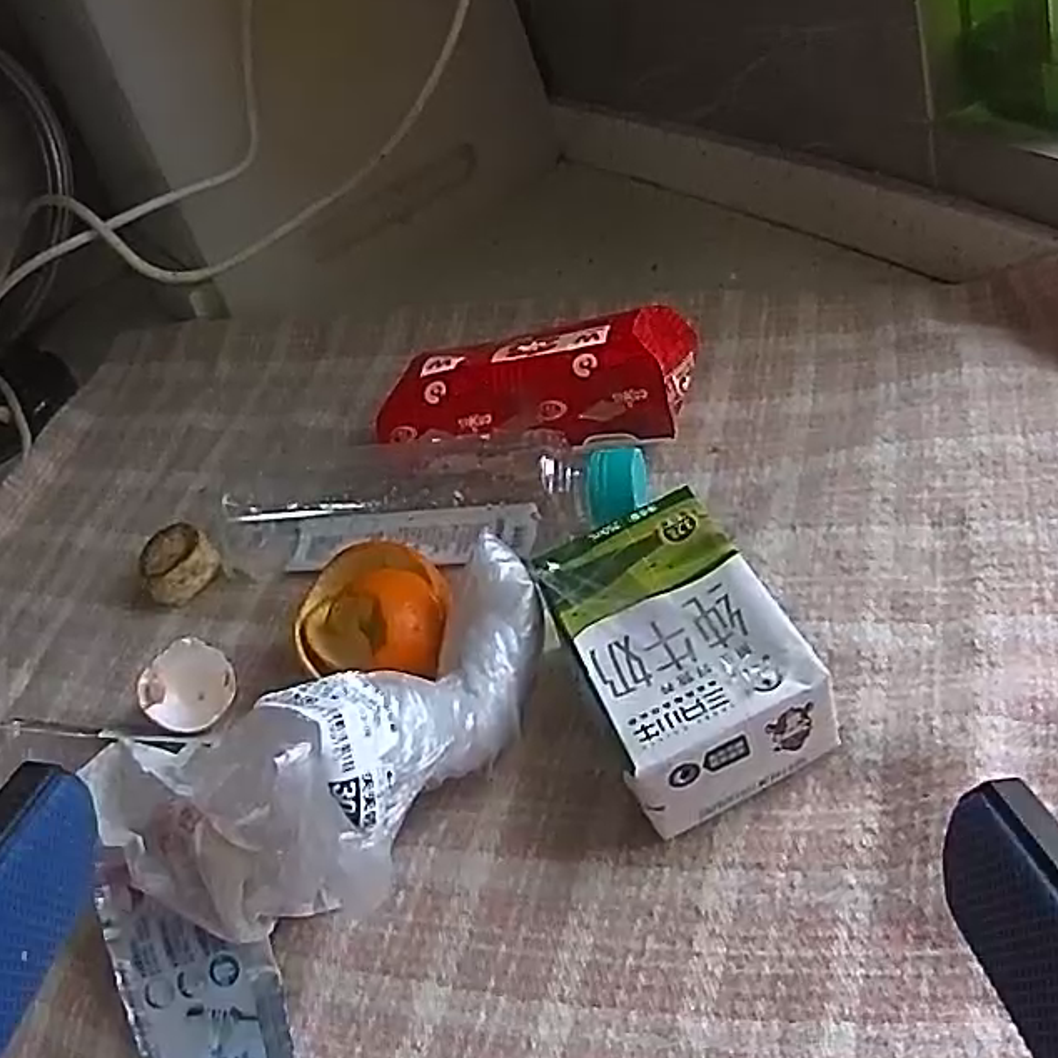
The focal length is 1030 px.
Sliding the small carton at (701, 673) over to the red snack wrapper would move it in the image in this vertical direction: up.
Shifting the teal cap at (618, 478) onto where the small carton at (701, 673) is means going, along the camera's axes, 1.6 centimeters right, 5.9 centimeters down and 10.1 centimeters back.
